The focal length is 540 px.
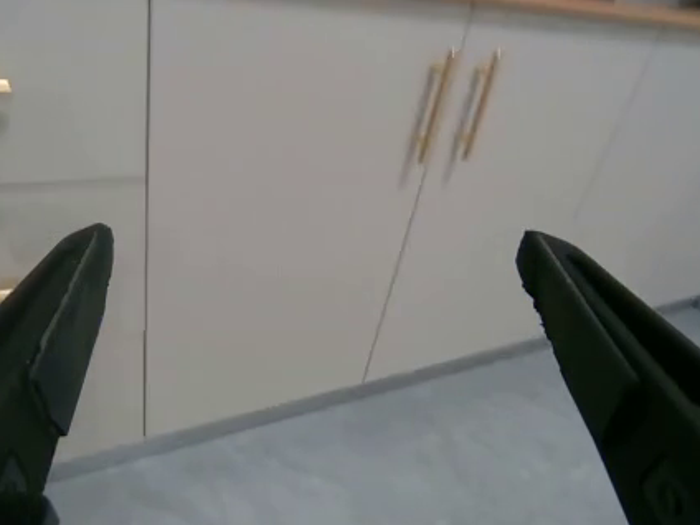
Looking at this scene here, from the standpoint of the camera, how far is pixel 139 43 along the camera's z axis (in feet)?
1.723

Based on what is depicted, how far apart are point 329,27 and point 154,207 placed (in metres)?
0.300

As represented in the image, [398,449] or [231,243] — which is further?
[398,449]

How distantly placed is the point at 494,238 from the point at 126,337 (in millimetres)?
702

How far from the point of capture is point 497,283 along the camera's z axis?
1183 millimetres

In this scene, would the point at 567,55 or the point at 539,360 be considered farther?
the point at 539,360

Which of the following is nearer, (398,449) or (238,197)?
(238,197)

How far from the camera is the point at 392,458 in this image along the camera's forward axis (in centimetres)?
105.4

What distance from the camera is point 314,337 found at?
965mm

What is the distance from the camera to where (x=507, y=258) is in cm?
113.3

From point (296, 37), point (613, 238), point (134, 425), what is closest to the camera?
point (296, 37)

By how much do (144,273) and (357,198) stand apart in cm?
33.4

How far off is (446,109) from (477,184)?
0.610 ft

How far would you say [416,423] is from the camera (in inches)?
44.70

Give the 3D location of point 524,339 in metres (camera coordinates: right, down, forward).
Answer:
(0.431, 0.193, 1.420)

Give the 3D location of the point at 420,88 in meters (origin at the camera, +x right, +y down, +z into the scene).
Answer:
(0.094, -0.241, 0.758)

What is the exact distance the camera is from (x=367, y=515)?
3.105 feet

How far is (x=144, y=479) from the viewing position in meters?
0.872

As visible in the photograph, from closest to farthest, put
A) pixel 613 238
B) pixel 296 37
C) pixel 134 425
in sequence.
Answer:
pixel 296 37, pixel 134 425, pixel 613 238

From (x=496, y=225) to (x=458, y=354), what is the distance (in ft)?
1.205

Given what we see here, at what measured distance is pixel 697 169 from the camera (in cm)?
135.8

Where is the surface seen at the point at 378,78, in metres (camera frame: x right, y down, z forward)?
(0.036, -0.241, 0.711)

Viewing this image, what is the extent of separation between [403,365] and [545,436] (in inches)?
13.36
